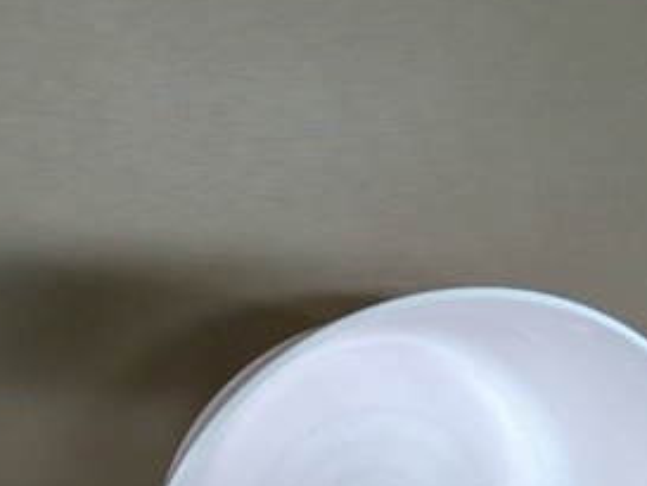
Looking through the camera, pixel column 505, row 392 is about 7.8 inches away.
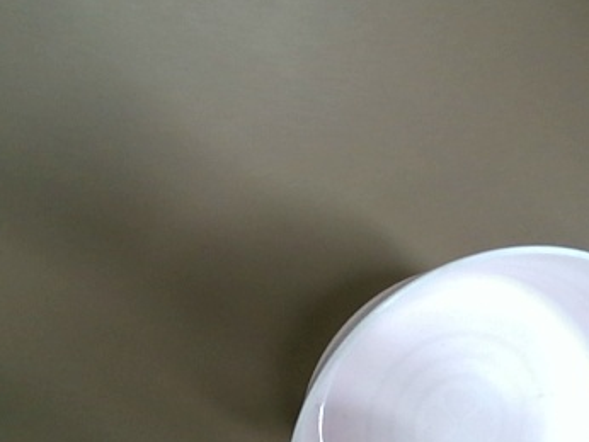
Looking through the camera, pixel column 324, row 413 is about 7.3 inches away.
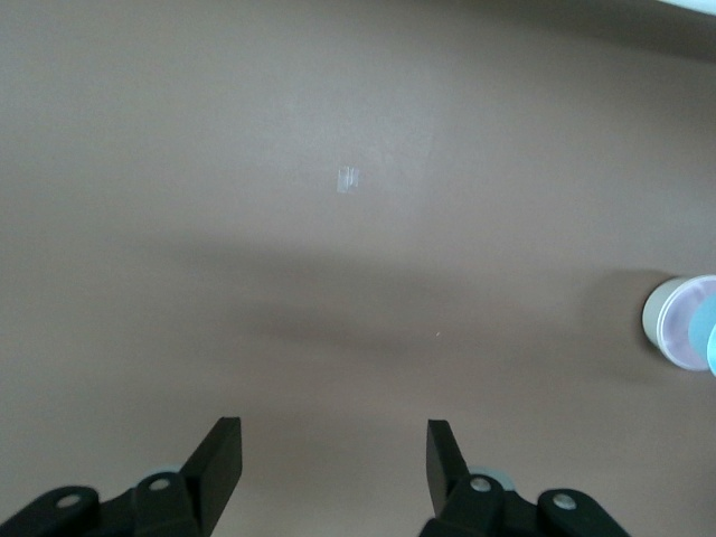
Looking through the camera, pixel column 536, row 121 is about 20.1 inches away.
